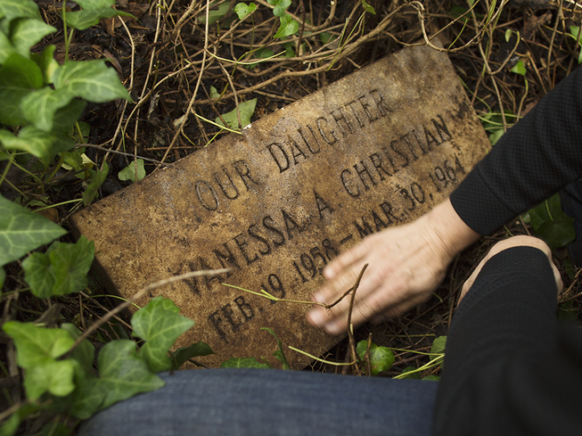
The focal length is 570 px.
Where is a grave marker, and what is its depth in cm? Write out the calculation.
Pixel: (290, 200)
Edges: (126, 296), (464, 96)
Span in the image = √((464 − 126)² + (296 − 96)²) = 393 px
Physical span ≈ 42.0 cm
Depth = focal length × physical span / span in the image = 570 × 42.0 / 393 = 60.9 cm
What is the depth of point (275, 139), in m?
0.611
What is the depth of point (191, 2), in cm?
65.8
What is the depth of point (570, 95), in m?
0.482
